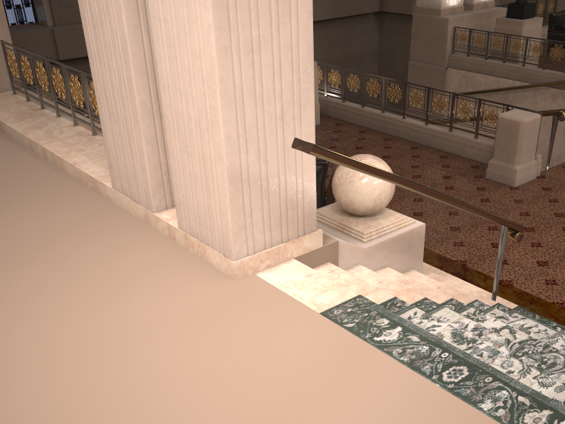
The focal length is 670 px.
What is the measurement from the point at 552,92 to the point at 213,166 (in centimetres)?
1022

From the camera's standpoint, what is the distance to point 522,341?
4187mm

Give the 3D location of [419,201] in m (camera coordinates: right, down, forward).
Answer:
(1.62, -0.12, 7.89)

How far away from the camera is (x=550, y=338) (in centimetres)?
443

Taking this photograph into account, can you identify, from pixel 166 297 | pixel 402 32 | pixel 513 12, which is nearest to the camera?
pixel 166 297

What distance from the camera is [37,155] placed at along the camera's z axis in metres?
6.81

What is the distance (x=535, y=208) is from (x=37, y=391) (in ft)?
19.6

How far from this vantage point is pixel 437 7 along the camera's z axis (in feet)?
47.0

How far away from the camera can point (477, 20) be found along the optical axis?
14.6m

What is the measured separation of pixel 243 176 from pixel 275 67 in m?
0.65

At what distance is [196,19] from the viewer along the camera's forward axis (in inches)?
151

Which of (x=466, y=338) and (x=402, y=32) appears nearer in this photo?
(x=466, y=338)

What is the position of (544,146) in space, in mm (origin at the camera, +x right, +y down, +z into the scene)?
(5053, -1252, 12979)

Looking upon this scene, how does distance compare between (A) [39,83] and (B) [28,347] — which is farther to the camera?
(A) [39,83]

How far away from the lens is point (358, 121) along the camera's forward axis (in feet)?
35.4

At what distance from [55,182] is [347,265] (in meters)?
2.81

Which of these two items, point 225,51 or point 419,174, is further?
point 419,174

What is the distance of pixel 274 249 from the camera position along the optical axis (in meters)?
4.43

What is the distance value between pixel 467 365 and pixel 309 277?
4.22 ft

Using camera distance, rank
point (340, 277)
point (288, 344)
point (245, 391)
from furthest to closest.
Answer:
point (340, 277)
point (288, 344)
point (245, 391)

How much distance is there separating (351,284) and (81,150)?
325cm

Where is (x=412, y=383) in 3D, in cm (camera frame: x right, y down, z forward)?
(65, 85, 324)

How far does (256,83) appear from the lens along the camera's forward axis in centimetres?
401
